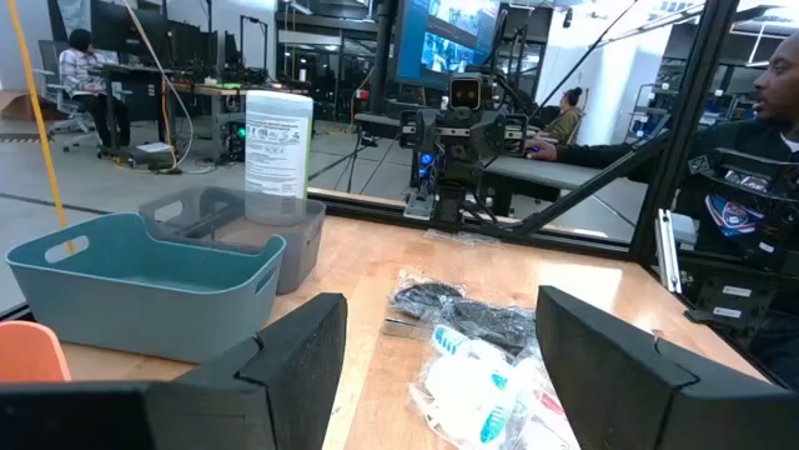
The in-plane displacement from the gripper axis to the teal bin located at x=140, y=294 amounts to 0.212 meters to the left and 0.096 meters down.
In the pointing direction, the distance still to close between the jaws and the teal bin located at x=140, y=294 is 0.174 meters.
